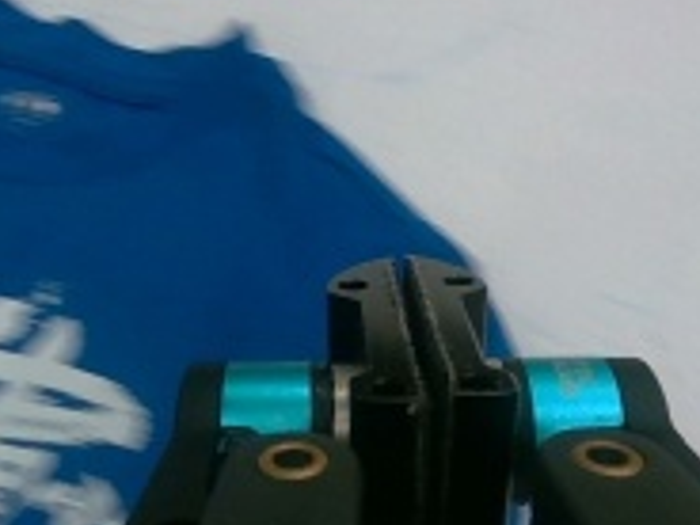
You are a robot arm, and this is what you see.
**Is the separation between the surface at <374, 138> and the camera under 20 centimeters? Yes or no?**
no

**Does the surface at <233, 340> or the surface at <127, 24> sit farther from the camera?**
the surface at <127, 24>

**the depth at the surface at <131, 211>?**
about 22.6 centimeters

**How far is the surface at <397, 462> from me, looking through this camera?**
about 8.2 centimeters

